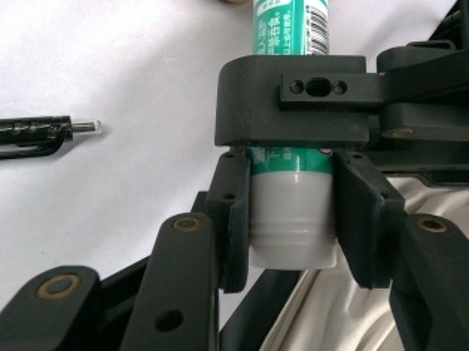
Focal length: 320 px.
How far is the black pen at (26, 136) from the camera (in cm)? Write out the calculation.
True span ≈ 1.5 cm
Endpoints: (25, 117), (27, 156)
Span in the image = √((27 - 25)² + (156 - 117)²) = 39 px
Distance = focal length × true span / span in the image = 320 × 1.5 / 39 = 12.3 cm
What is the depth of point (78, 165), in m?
0.14
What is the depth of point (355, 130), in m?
0.07
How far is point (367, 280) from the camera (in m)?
0.08
